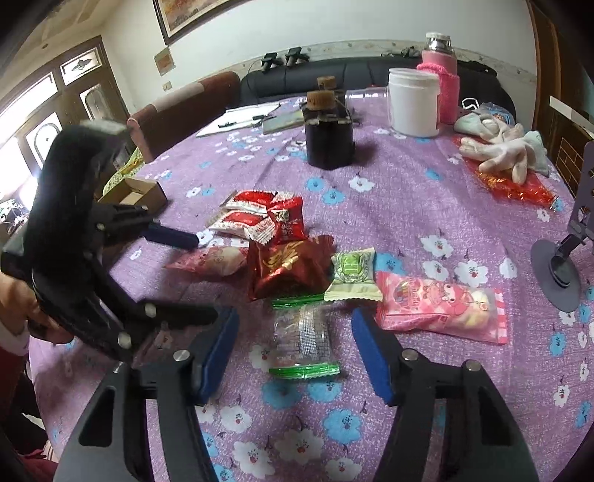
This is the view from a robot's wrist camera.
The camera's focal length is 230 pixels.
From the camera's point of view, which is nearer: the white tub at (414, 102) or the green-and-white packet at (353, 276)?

Should be the green-and-white packet.

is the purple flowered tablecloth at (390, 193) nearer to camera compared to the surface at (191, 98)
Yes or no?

Yes.

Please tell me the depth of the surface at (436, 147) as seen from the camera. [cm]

26.0cm from the camera.

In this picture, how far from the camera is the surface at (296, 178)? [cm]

25.6cm from the camera.

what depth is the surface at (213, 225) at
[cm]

Roughly 21.7cm.

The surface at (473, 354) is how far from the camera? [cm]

The depth is 9.9cm.

